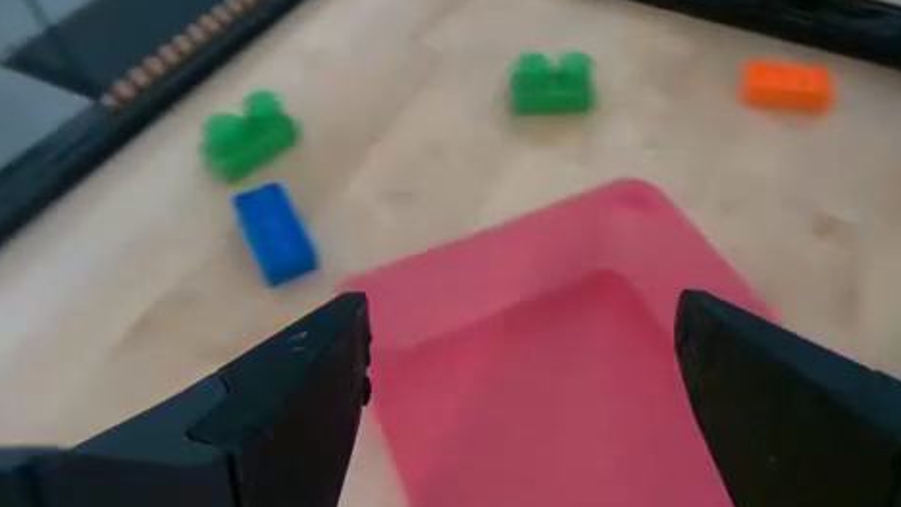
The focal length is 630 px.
The horizontal direction the pink tray at (x=555, y=463) must move in the image to reach the green block at (x=247, y=137) is left.
The pink tray at (x=555, y=463) is the target; the vertical direction the green block at (x=247, y=137) needs to travel in the image is down.
